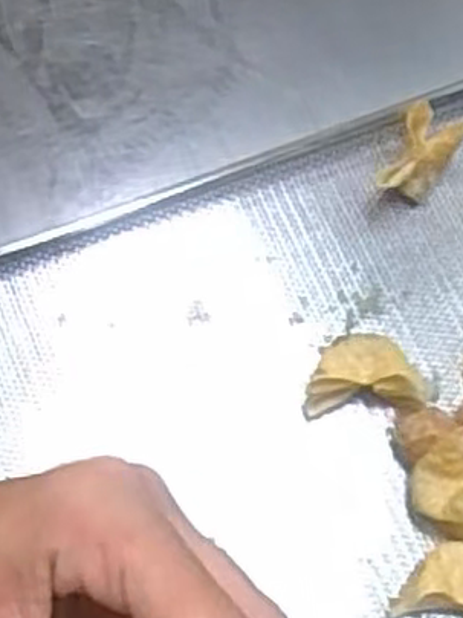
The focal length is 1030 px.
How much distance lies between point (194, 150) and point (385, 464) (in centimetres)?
26.7

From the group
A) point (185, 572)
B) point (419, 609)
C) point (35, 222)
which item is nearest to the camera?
point (185, 572)

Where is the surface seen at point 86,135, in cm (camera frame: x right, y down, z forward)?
(-10.8, -12.9, 76.2)

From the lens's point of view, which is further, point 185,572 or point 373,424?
point 373,424

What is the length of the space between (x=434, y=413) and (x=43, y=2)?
0.44m

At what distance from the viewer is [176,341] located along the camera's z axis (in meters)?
0.71

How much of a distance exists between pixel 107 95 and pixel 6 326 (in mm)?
198

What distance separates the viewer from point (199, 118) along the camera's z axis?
2.554ft

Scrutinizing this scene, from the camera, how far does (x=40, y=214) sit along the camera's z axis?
740 millimetres

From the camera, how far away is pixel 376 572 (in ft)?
2.21

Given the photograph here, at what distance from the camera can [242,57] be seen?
0.80 m

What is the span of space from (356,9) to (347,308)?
26.1cm

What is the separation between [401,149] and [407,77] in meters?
0.07

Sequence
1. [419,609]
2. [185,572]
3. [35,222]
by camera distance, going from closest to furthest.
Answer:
[185,572] < [419,609] < [35,222]

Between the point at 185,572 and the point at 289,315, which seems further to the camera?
the point at 289,315

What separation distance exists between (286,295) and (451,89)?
7.99 inches

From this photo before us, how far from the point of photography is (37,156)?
2.485ft

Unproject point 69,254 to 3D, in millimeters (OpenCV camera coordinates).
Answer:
(-115, -38, 723)

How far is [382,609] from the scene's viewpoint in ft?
2.18

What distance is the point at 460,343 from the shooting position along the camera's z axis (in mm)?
724

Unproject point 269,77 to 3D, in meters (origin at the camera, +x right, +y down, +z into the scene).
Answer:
(0.029, -0.177, 0.796)

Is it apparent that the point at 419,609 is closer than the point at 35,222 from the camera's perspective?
Yes

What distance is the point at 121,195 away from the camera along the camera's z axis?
74.6cm
